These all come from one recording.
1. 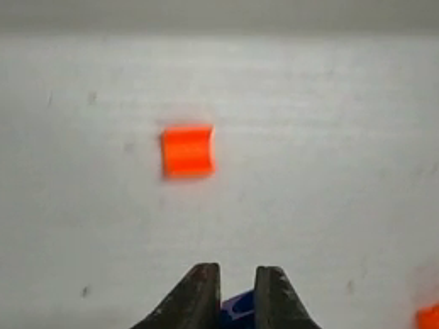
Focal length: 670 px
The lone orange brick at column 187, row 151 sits 22.4 cm from the camera.
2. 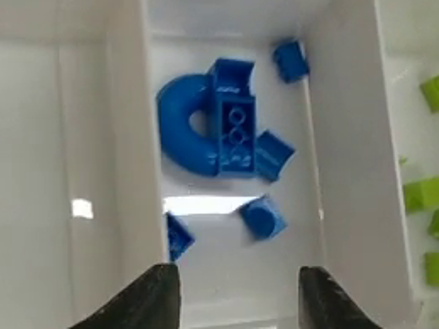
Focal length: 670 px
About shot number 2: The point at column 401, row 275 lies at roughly 23.1 cm from the camera.
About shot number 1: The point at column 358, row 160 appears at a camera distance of 24.3 cm.
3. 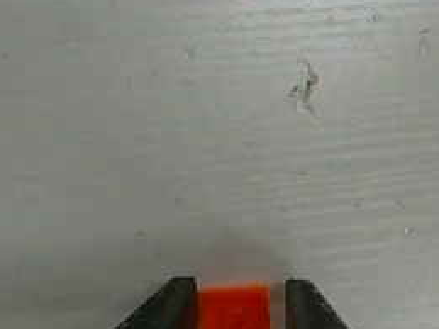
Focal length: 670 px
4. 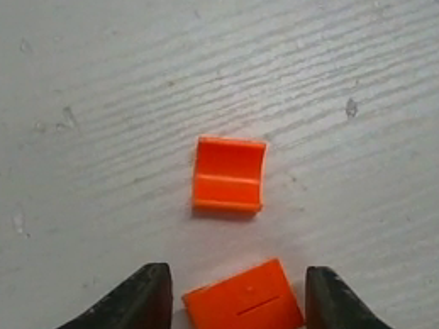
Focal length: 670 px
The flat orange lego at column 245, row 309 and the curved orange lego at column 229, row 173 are 3.2 cm apart.
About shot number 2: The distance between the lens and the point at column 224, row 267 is 27.3 cm.
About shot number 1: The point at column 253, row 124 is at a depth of 23.5 cm.
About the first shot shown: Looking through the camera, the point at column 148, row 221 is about 22.3 cm away.
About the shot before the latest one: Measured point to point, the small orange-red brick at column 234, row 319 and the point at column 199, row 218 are 2.5 cm apart.
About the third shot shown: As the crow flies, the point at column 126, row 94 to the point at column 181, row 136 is 1.6 cm.
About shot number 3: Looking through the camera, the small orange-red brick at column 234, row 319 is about 15.1 cm away.
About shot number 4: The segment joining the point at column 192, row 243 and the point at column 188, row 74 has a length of 4.1 cm.
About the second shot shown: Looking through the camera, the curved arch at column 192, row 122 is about 27.5 cm away.
